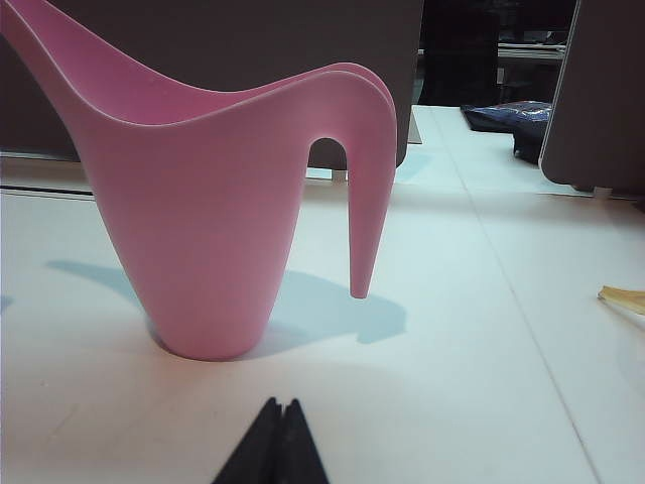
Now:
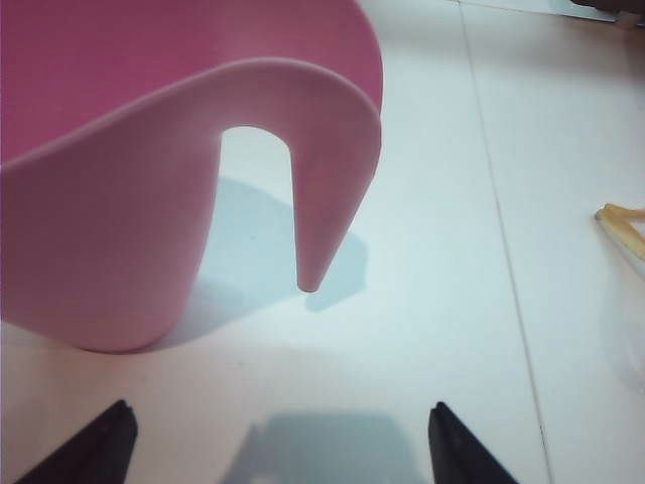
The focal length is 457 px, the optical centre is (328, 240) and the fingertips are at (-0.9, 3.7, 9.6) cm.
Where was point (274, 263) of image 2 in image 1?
[330, 315]
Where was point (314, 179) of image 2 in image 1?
[361, 166]
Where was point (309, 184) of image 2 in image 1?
[358, 169]
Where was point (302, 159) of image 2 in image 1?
[354, 151]
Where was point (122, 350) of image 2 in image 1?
[211, 357]
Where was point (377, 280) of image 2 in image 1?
[414, 328]
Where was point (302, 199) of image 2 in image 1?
[354, 185]
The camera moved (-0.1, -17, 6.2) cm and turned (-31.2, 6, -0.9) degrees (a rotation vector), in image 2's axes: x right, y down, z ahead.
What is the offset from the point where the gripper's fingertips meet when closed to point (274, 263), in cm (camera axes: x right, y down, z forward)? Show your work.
Same point in image 1: (330, 315)
Lens distortion: small
Corrected for the turn = (330, 315) rotated by (31.2, -6, 0.9) degrees = (280, 56)
Shift in y = 56 − 263 = -207 px
Pixels from centre = 56 − 240 = -184 px
Depth = (focal length × move down − pixels from centre × move ahead) / shift = (457 × (-17) − (-184) × 6.2) / (-207) = (-7769 − (-1140.8)) / (-207) = -6628.2 / (-207) = 32.0 cm
Right of the camera = (x − centre x) × depth / focal length = (274 − 328) × 32.0 / 457 = -3.8 cm
Down from the camera = (y − centre y) × depth / focal length = (263 − 240) × 32.0 / 457 = 1.6 cm
From the fingertips = (right, down, depth) − fingertips = (-3.8, 1.6, 32.0) − (-0.9, 3.7, 9.6) = (-2.9, -2.1, 22.4) cm
Would closing now pinch that exact spot? no
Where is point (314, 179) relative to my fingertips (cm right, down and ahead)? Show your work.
Same point in image 1: (361, 166)
Lens distortion: small
Corrected for the turn = (361, 166) rotated by (31.2, -6, 0.9) degrees = (318, -148)
Shift in y = -148 − 179 = -327 px
Pixels from centre = -148 − 240 = -388 px
Depth = (focal length × move down − pixels from centre × move ahead) / shift = (457 × (-17) − (-388) × 6.2) / (-327) = (-7769 − (-2405.6)) / (-327) = -5363.4 / (-327) = 16.4 cm
Right of the camera = (x − centre x) × depth / focal length = (314 − 328) × 16.4 / 457 = -0.5 cm
Down from the camera = (y − centre y) × depth / focal length = (179 − 240) × 16.4 / 457 = -2.2 cm
From the fingertips = (right, down, depth) − fingertips = (-0.5, -2.2, 16.4) − (-0.9, 3.7, 9.6) = (0.4, -5.9, 6.8) cm
Would closing now pinch that exact spot? no
